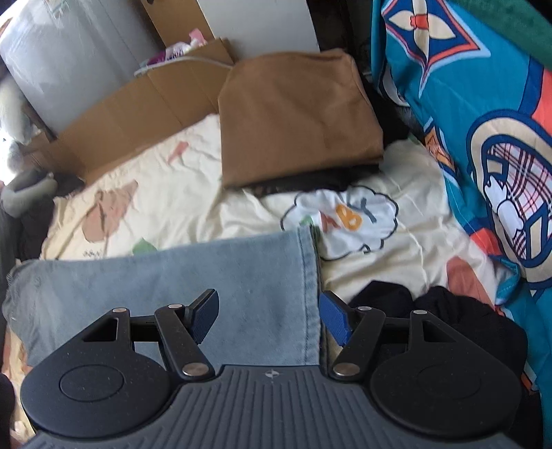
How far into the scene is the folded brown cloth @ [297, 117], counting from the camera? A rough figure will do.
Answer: 0.38 m
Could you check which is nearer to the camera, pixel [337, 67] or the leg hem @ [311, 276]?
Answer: the leg hem @ [311, 276]
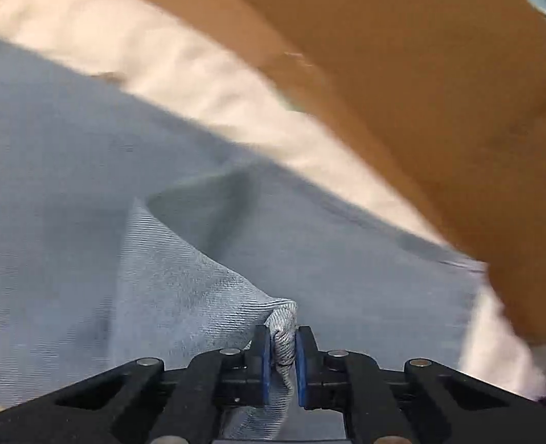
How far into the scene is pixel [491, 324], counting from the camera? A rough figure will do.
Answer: 0.31 m
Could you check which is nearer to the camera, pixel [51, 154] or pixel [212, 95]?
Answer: pixel [51, 154]
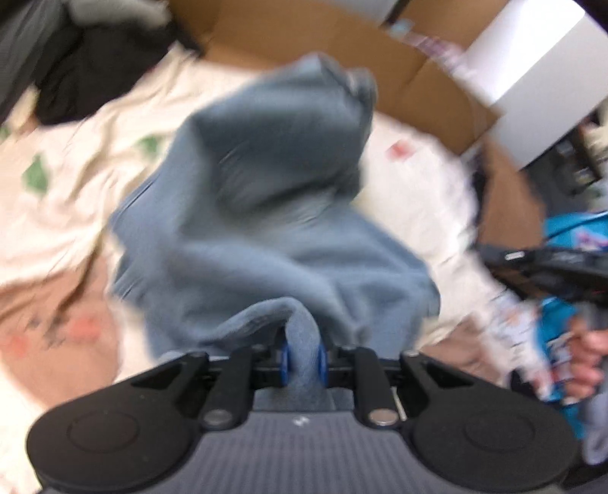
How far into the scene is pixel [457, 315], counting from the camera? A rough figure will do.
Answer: 0.46 m
